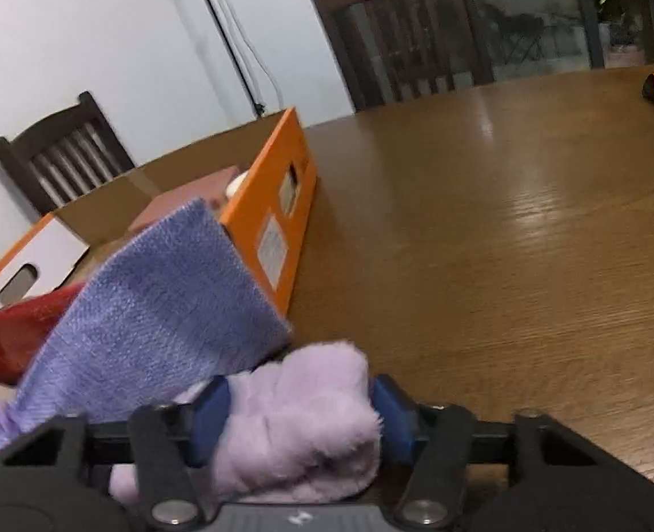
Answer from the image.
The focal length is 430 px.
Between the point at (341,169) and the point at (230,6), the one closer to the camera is the point at (341,169).
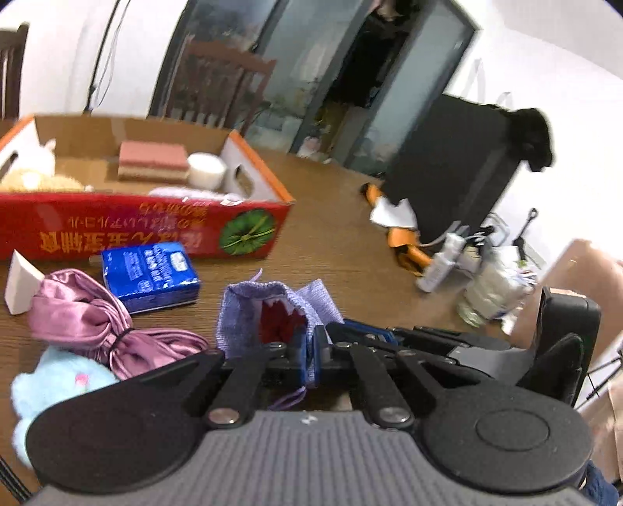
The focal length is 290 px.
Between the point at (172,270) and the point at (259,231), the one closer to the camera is the point at (172,270).
